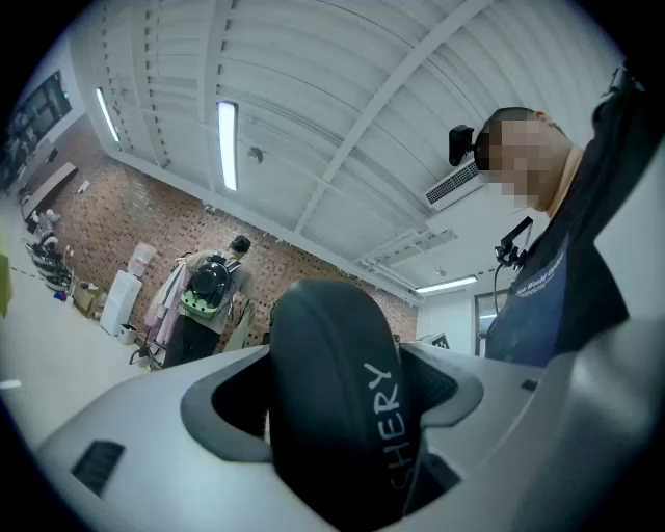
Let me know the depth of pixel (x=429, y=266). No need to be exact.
About 9 feet
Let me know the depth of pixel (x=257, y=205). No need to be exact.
About 8 feet
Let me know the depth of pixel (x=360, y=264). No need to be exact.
About 10 feet
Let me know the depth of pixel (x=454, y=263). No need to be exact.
About 9 feet
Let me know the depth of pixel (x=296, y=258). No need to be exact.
About 9 feet
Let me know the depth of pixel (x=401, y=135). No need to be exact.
About 4 feet
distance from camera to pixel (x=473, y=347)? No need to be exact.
About 8 feet
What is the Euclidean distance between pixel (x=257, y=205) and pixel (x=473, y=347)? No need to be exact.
About 17 feet
